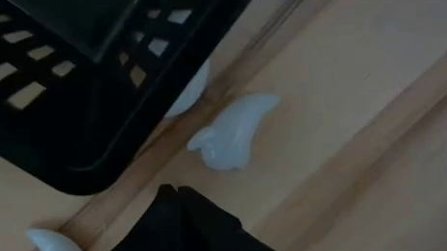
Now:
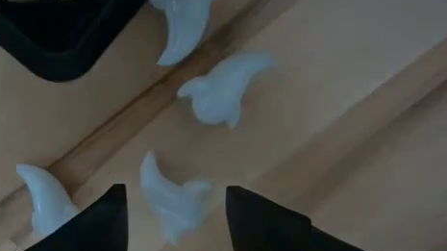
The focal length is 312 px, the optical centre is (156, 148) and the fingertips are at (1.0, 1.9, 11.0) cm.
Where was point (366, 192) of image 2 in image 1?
[378, 208]
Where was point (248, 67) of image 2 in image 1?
[255, 110]
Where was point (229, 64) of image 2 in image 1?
[235, 110]
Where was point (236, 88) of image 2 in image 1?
[245, 134]
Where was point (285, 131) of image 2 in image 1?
[296, 163]
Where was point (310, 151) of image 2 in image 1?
[320, 178]
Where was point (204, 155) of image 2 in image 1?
[217, 197]
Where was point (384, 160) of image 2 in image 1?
[393, 176]
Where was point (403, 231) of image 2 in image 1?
[416, 240]
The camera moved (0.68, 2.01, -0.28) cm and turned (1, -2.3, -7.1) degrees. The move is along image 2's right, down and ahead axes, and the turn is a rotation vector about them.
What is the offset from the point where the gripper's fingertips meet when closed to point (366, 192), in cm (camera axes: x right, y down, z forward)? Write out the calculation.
Same point in image 1: (378, 208)
Lens distortion: small
Without the rotation = (378, 208) rotated by (-1, 2.3, 7.1) degrees = (389, 244)
Parallax in y = 244 - 192 = 52 px
Pixels from centre = 244 - 148 = 96 px
Depth = (focal length * move down - pixels from centre * move ahead) / parallax = (312 * 2.01 - 96 * (-0.28)) / 52 = (627.12 - (-26.88)) / 52 = 654 / 52 = 12.6 cm
Right of the camera = (x - centre x) * depth / focal length = (366 - 156) * 12.6 / 312 = 8.5 cm
Down from the camera = (y - centre y) * depth / focal length = (192 - 148) * 12.6 / 312 = 1.8 cm
Offset = (right, down, depth) - fingertips = (8.5, 1.8, 12.6) - (1.0, 1.9, 11.0) = (7.5, -0.1, 1.6) cm
Between the fingers? no
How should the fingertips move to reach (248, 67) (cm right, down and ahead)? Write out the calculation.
Same point in image 1: (255, 110)
Lens distortion: small
Without the rotation = (255, 110) rotated by (-1, 2.3, 7.1) degrees = (272, 128)
Parallax in y = 128 - 67 = 61 px
Pixels from centre = 128 - 148 = -20 px
Depth = (focal length * move down - pixels from centre * move ahead) / parallax = (312 * 2.01 - (-20) * (-0.28)) / 61 = (627.12 - 5.6) / 61 = 621.52 / 61 = 10.2 cm
Right of the camera = (x - centre x) * depth / focal length = (248 - 156) * 10.2 / 312 = 3.0 cm
Down from the camera = (y - centre y) * depth / focal length = (67 - 148) * 10.2 / 312 = -2.6 cm
Offset = (right, down, depth) - fingertips = (3.0, -2.6, 10.2) - (1.0, 1.9, 11.0) = (2.0, -4.5, -0.8) cm
Between the fingers? no
